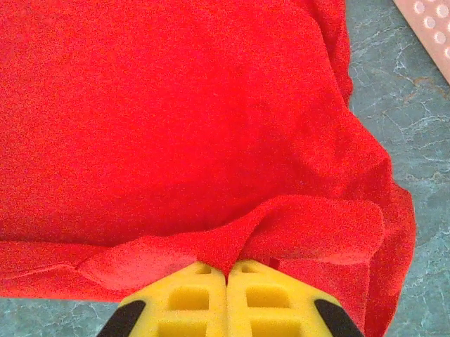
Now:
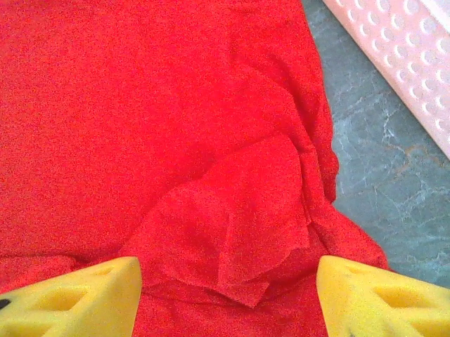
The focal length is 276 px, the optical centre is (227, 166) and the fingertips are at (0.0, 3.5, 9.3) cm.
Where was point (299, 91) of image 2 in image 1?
[322, 21]
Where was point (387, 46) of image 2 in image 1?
out of view
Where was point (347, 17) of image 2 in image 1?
out of view
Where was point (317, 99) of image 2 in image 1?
[338, 30]
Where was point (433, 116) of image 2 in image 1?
[443, 45]
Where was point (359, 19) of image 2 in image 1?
out of view
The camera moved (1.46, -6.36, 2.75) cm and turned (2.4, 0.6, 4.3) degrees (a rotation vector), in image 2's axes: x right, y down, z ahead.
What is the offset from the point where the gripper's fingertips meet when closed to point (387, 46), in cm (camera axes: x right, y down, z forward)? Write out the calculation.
In image 1: out of view, so can't triangulate
Estimated depth ≈ 18.9 cm
Right of the camera ≈ 11.1 cm
Down from the camera ≈ -8.3 cm
Offset = (right, down, depth) − fingertips = (11.1, -8.3, 18.9) − (0.0, 3.5, 9.3) = (11.1, -11.8, 9.6) cm
Between the fingers? no
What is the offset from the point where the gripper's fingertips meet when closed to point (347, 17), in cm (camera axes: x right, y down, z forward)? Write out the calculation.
In image 1: out of view, so can't triangulate
Estimated depth ≈ 20.7 cm
Right of the camera ≈ 9.1 cm
Down from the camera ≈ -11.3 cm
Offset = (right, down, depth) − fingertips = (9.1, -11.3, 20.7) − (0.0, 3.5, 9.3) = (9.1, -14.8, 11.4) cm
Between the fingers? no
